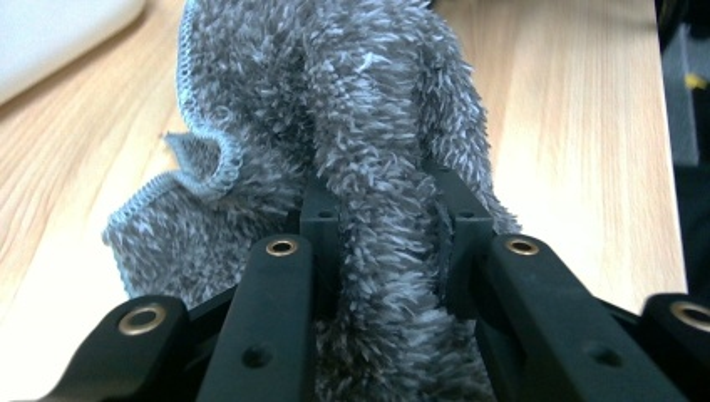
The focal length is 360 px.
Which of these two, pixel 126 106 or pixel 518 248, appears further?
pixel 126 106

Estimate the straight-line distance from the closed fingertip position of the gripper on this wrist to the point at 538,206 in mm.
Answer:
88

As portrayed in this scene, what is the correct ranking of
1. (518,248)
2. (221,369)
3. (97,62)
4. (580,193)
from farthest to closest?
(97,62), (580,193), (518,248), (221,369)

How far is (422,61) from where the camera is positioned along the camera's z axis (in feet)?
0.316

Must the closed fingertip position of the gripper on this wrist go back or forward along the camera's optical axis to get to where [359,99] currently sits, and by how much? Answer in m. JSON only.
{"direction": "back", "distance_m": 0.021}

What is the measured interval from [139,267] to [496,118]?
168mm

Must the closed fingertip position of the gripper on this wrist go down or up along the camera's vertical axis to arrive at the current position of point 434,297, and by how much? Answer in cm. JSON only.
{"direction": "down", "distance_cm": 2.0}

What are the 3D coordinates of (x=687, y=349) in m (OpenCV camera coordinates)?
(0.050, 0.022, 0.055)

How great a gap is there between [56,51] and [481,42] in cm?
22.3

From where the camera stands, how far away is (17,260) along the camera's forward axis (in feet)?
0.463

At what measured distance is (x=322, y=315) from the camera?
0.273 ft

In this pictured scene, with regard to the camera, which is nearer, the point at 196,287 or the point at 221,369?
the point at 221,369

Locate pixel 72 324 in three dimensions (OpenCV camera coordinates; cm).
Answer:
(-10.3, 4.5, 13.1)

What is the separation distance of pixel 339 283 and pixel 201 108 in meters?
0.070

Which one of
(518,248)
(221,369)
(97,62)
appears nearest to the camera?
(221,369)

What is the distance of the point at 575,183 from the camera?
169 mm

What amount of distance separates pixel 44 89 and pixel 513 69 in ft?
0.808

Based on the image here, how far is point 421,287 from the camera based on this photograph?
0.271 ft

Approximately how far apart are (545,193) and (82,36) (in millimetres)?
238

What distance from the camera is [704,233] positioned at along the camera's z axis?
0.770ft

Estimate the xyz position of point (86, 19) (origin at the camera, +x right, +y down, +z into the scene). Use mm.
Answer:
(-134, -90, 179)

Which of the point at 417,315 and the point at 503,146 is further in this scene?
the point at 503,146

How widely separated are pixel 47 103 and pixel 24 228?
0.226ft

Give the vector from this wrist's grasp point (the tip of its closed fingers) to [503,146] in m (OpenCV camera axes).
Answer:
(0.062, -0.029, 0.065)

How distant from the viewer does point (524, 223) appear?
0.158 metres

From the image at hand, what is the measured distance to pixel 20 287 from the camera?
0.137 m

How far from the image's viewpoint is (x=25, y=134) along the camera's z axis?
16.9cm
